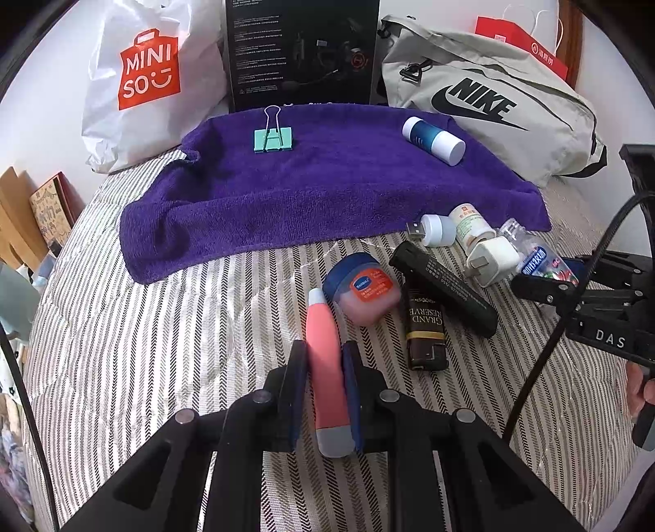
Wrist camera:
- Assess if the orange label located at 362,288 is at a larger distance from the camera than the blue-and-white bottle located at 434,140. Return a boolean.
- False
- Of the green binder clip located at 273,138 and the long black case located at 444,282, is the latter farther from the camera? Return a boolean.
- False
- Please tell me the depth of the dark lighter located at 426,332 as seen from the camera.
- 124mm.
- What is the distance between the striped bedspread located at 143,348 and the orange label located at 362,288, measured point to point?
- 136mm.
